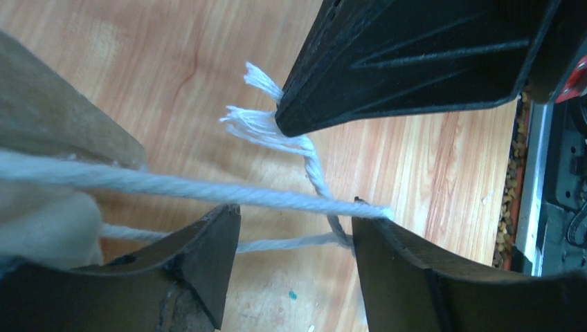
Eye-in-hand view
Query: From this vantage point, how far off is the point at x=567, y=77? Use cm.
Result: 8.1 centimetres
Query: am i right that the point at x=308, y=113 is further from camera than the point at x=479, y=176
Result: no
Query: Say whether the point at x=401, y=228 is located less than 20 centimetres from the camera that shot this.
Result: yes
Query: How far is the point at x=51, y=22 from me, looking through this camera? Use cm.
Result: 14.9 centimetres
